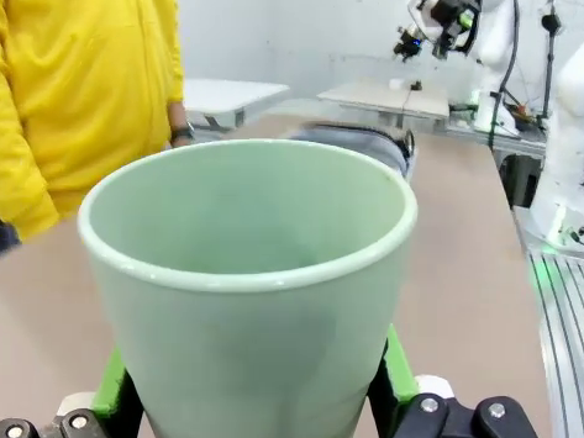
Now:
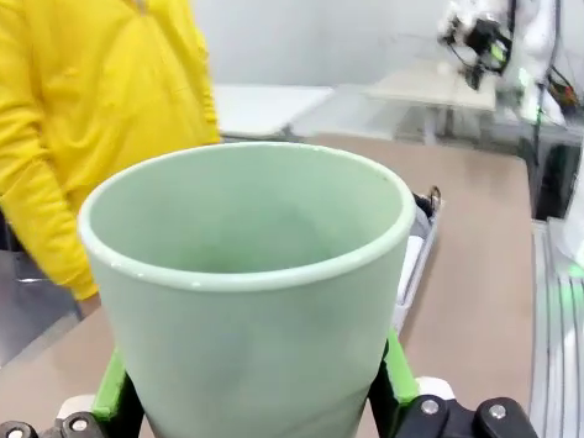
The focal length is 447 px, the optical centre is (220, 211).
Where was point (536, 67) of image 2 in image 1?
[491, 78]
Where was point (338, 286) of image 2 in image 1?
on the gripper
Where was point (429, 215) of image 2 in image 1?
[404, 161]
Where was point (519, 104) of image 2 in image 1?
[472, 117]
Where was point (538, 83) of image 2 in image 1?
[494, 92]
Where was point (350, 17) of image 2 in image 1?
[305, 34]
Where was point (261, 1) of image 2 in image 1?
[219, 9]
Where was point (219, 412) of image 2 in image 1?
on the gripper
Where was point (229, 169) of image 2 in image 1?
moved
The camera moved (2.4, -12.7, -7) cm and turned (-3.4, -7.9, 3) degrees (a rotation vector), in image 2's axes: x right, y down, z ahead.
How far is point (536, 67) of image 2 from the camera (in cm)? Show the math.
In image 1: (491, 78)
Lens distortion: too large to triangulate
Depth ≈ 150.7 cm
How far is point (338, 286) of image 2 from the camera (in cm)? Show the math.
In image 1: it moves with the camera, so can't triangulate
Depth ≈ 7.6 cm
